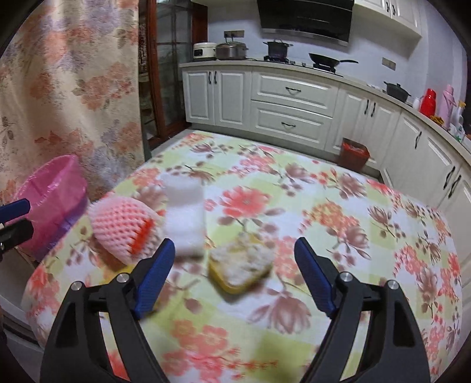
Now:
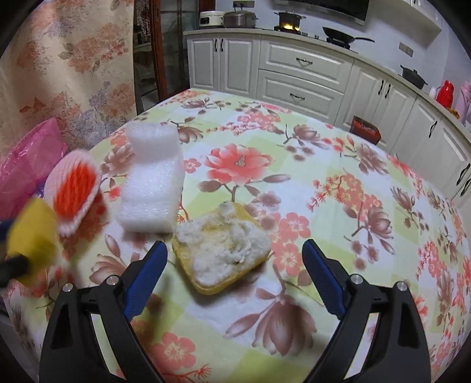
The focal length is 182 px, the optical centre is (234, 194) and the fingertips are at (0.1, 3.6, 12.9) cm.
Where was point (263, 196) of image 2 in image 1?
[266, 225]
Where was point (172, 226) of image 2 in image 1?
[203, 251]
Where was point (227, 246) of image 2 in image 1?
[245, 260]
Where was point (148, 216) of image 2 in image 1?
[185, 244]
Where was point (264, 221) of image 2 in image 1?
[267, 244]
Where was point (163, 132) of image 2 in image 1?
[191, 183]
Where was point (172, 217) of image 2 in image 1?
[203, 245]
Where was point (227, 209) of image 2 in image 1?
[243, 237]
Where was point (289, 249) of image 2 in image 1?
[287, 261]
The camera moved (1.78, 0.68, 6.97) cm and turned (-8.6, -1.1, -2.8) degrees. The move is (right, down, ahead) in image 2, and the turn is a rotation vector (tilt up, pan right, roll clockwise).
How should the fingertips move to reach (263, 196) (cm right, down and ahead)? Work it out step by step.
Match in image 1: (266, 225)
Lens distortion: small
With the camera's turn undone = (266, 225) rotated by (8.6, 1.1, 2.8) degrees = (268, 199)
Shift in x = 268 - 263 = 5 px, too small to triangulate
Estimated depth ≈ 18.2 cm
Right of the camera = (x - centre x) * depth / focal length = (263 - 234) * 18.2 / 182 = 2.9 cm
Down from the camera = (y - centre y) * depth / focal length = (196 - 194) * 18.2 / 182 = 0.2 cm
Offset = (right, down, depth) - fingertips = (2.9, 0.2, 18.2) - (0.1, 3.6, 12.9) = (2.8, -3.4, 5.3) cm
Would closing now pinch that exact spot? no
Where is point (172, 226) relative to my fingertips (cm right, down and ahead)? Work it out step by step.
Match in image 1: (203, 251)
Lens distortion: small
With the camera's turn undone = (203, 251) rotated by (8.6, 1.1, 2.8) degrees = (206, 221)
Shift in x = 206 - 172 = 34 px
Pixels from centre = 206 - 234 = -28 px
Depth = (focal length * move right - pixels from centre * move ahead) / shift = (182 * 1.78 - (-28) * 6.97) / 34 = (323.96 - (-195.16)) / 34 = 519.12 / 34 = 15.3 cm
Right of the camera ≈ -5.5 cm
Down from the camera ≈ 2.8 cm
Offset = (right, down, depth) - fingertips = (-5.5, 2.8, 15.3) - (0.1, 3.6, 12.9) = (-5.6, -0.8, 2.4) cm
Would closing now pinch that exact spot? no
